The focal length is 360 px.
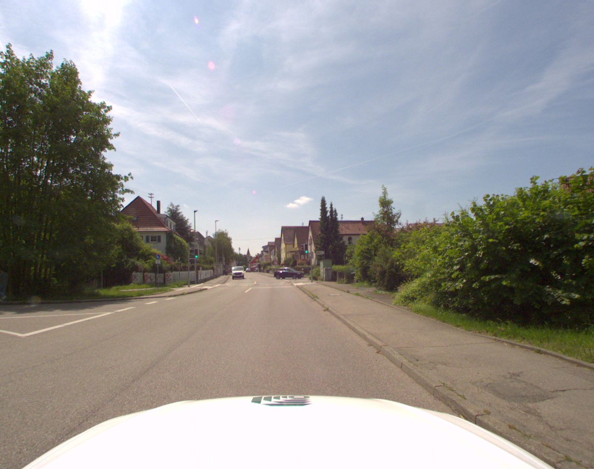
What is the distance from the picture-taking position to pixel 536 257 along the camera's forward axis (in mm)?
7747

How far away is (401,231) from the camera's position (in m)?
22.2

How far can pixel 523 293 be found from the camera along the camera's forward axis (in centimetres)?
734

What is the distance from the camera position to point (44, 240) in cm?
2211

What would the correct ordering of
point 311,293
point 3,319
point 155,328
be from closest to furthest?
point 155,328 < point 3,319 < point 311,293

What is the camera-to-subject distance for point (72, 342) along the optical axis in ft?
23.4

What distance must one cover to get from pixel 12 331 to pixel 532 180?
523 inches

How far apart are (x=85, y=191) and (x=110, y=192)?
1580 mm

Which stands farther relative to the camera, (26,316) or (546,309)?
(26,316)

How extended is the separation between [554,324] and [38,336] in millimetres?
11245

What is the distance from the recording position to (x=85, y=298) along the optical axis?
2038 cm

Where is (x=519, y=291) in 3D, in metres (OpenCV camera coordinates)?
(4.45, 1.16, 7.39)

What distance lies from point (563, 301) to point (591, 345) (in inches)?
86.8

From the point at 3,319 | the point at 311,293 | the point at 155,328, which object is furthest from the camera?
the point at 311,293

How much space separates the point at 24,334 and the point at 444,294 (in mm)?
10967

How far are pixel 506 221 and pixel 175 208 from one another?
216ft

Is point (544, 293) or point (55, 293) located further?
point (55, 293)

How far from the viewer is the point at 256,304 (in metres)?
14.8

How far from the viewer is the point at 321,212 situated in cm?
6020

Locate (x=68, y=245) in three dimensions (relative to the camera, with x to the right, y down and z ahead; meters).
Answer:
(-12.60, 0.62, 18.86)

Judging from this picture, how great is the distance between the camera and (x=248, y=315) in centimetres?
1122

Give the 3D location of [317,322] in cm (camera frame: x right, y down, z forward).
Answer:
(51, 233, 941)

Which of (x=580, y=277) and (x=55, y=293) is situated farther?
(x=55, y=293)
